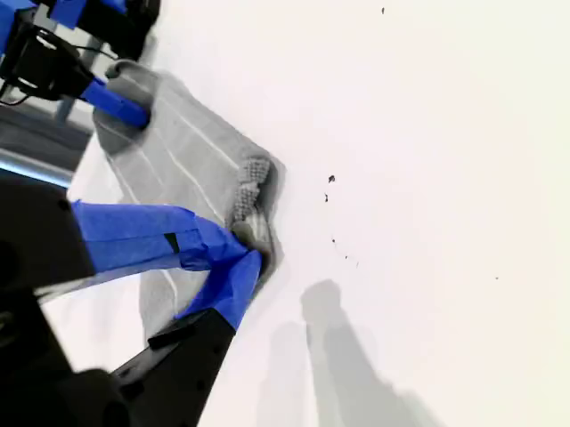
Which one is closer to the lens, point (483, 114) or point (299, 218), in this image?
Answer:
point (483, 114)
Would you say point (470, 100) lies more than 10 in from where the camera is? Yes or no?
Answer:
no
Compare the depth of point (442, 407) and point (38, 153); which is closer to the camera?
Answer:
point (442, 407)
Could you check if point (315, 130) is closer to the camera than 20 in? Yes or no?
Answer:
yes
